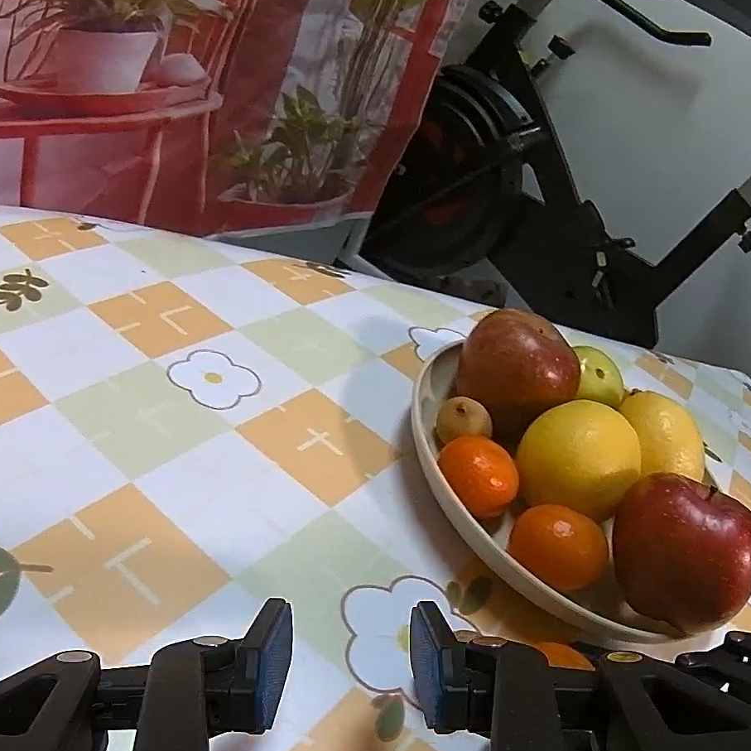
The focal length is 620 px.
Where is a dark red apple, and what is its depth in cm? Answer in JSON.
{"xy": [689, 546], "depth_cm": 20.7}
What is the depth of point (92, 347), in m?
0.270
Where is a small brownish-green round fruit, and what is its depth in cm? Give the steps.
Location: (464, 415)
Edges: (435, 422), (489, 415)
Size in pixels = sqrt((489 - 435)**2 + (422 - 415)**2) = 54 px
True size ~ 2.5 cm
Distance from the camera = focal length * true size / size in pixels = 620 * 2.5 / 54 = 28.7 cm
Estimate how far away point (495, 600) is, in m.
0.244
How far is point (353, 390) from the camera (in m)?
0.312
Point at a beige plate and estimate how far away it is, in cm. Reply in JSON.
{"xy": [601, 620], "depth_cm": 21.6}
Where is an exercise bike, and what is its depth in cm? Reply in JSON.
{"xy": [454, 205], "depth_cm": 125.2}
